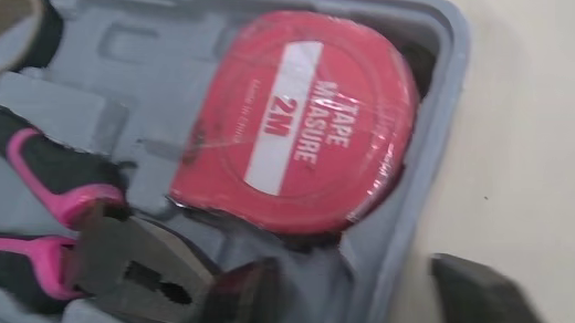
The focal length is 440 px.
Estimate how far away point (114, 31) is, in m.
0.16
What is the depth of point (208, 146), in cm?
11.9
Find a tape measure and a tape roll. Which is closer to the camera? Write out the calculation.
Tape measure: at (303, 128), depth ≈ 10.9 cm
Tape roll: at (12, 6), depth ≈ 16.7 cm
Depths: 10.9 < 16.7
Closer: tape measure
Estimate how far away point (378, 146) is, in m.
0.10
